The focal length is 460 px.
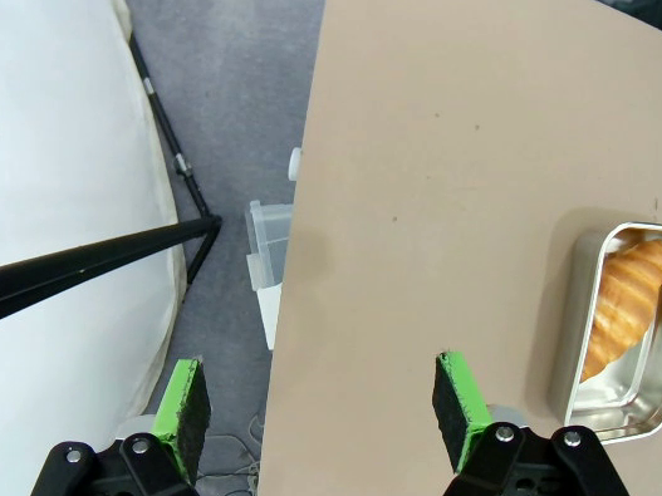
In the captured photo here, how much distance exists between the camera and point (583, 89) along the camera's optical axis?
32.5cm

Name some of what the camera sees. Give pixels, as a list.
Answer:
- plastic bin [265, 254]

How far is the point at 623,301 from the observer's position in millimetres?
308

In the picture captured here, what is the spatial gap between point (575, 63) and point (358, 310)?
0.901 ft

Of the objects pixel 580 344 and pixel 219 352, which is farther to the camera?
pixel 219 352

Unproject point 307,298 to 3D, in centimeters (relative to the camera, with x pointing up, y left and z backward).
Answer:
(-3.8, 1.8, -34.3)

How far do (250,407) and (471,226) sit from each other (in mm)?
1152

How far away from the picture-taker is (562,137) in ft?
1.08

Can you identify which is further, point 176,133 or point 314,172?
point 176,133

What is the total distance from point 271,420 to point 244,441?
3.618 feet

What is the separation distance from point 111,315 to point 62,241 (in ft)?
0.61

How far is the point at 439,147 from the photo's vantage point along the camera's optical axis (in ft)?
1.08

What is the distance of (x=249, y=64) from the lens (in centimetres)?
117.8

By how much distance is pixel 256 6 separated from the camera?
115.5 centimetres

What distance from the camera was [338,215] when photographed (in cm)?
33.5

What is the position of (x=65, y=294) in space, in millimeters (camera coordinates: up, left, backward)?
(-76, 437, -663)

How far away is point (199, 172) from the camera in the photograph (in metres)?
1.22

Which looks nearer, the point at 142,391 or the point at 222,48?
the point at 142,391
